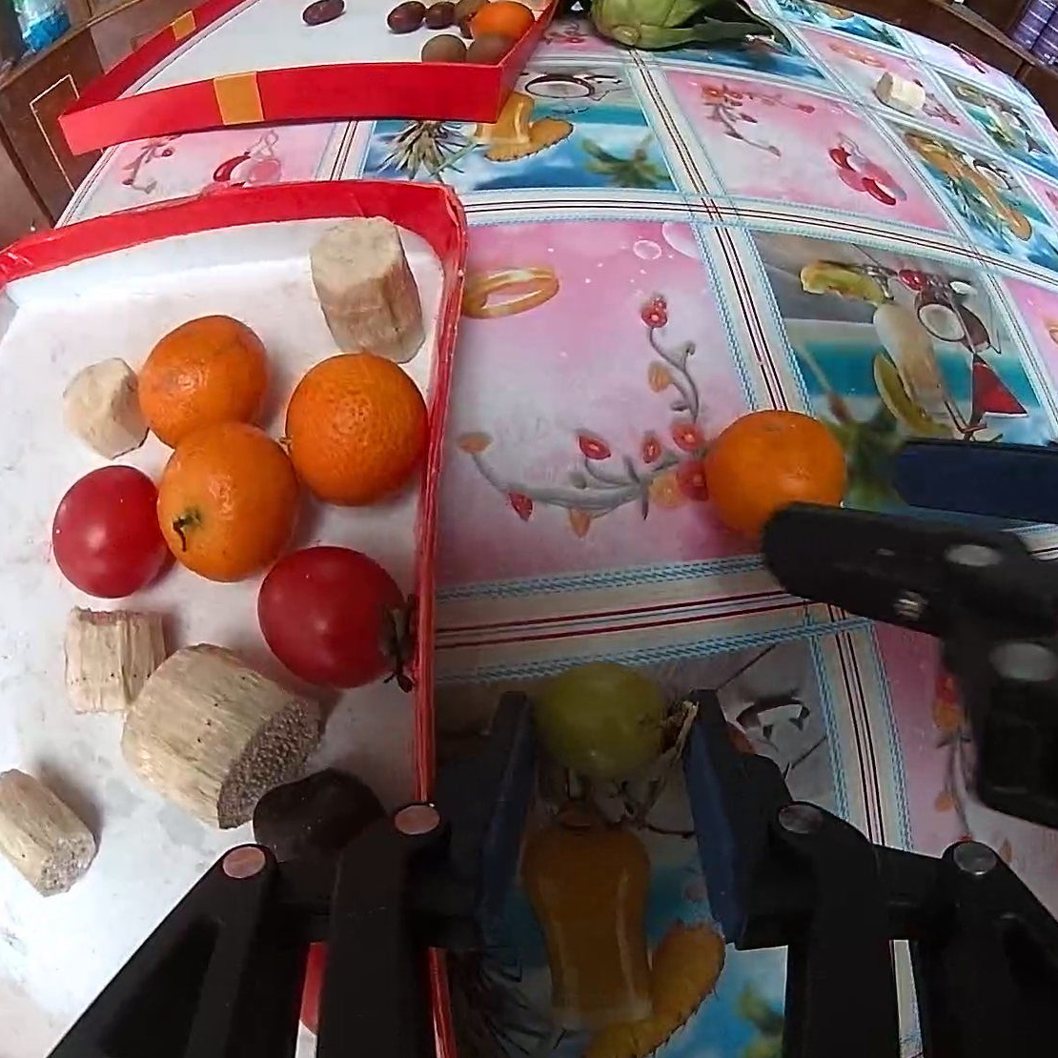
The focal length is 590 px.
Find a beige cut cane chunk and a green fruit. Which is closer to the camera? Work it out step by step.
Beige cut cane chunk: pixel (209, 732), depth ≈ 8.6 cm
Green fruit: pixel (600, 715), depth ≈ 11.3 cm
Comparison: 8.6 < 11.3
Closer: beige cut cane chunk
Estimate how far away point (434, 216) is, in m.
0.148
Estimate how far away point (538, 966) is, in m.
0.111
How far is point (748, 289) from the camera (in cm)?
18.4
